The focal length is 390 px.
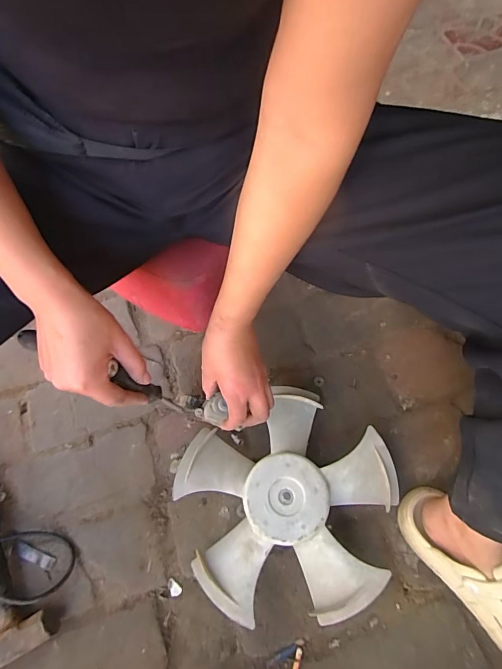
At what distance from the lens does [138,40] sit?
0.716 feet

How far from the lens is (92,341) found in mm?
357

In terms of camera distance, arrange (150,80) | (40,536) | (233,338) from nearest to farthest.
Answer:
(150,80), (233,338), (40,536)

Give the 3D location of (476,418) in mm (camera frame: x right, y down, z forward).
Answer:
(207, 78, 361)

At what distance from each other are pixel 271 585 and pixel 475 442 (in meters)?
0.356

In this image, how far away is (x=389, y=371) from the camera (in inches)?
26.07

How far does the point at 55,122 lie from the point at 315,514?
0.525 metres

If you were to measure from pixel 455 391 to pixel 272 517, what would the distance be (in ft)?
1.200

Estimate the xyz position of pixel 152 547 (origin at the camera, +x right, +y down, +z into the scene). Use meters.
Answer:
(-0.144, 0.312, 0.575)

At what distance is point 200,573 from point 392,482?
28.9 cm

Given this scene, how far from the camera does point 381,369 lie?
663mm

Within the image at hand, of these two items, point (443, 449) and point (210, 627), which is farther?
point (443, 449)

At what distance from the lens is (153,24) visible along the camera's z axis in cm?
20.6

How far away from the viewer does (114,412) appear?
649 millimetres

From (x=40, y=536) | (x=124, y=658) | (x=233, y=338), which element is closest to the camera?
(x=233, y=338)

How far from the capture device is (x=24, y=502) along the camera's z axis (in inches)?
23.78

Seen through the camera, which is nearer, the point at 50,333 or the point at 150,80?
the point at 150,80

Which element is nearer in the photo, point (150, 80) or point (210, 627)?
point (150, 80)

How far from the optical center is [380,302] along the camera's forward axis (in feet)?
2.338

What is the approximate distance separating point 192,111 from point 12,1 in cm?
12.8

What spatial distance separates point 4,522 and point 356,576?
20.29 inches

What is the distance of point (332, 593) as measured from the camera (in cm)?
50.1

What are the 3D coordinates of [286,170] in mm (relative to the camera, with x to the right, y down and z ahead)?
(27, -124, 299)
